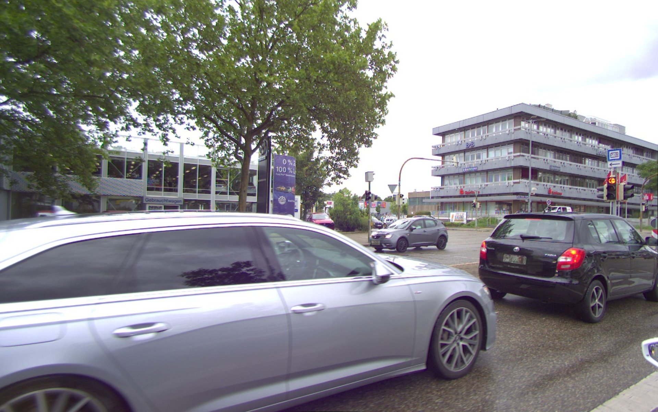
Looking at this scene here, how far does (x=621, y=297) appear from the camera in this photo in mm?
5827

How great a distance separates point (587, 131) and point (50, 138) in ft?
257

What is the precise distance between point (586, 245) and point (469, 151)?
6020 centimetres

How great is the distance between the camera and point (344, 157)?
1804 centimetres

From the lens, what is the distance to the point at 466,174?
198 ft

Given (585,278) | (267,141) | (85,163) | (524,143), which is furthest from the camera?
(524,143)

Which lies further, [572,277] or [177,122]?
[177,122]

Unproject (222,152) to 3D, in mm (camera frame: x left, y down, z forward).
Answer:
(6528, -3194, 20188)

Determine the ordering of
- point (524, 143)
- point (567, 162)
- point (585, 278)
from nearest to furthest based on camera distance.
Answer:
point (585, 278) < point (524, 143) < point (567, 162)

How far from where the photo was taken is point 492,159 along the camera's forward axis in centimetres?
5403

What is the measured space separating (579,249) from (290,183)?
28303 mm

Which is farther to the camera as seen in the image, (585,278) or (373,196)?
(373,196)

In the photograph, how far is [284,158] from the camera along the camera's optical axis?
31454 mm

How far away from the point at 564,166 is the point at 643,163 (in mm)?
11743

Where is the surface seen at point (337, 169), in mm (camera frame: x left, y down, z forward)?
(-285, -1978, 17600)

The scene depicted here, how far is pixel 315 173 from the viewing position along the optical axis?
40.2 metres

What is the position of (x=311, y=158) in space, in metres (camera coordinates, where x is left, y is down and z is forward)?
(2.48, -5.86, 41.04)

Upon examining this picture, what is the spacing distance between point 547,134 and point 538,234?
5960cm

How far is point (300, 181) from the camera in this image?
40161 mm

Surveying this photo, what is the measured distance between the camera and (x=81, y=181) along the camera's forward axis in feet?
64.4

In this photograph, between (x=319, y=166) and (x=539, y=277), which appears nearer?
(x=539, y=277)

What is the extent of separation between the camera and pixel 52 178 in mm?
17289

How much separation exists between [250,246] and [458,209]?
2133 inches
